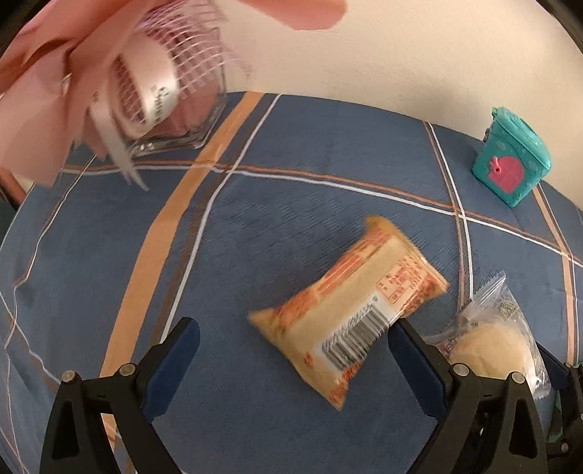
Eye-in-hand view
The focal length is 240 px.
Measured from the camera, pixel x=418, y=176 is 7.3in away.
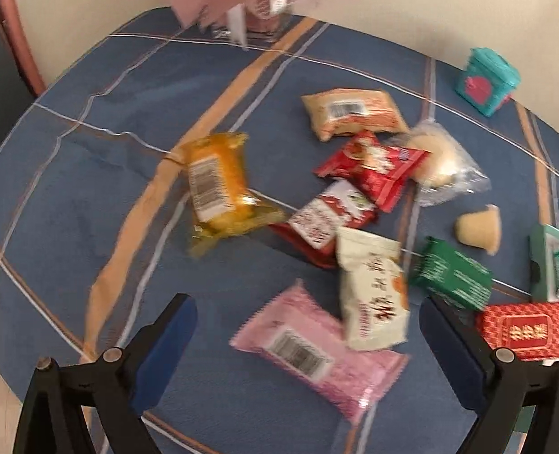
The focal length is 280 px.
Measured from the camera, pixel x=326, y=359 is 6.0in away.
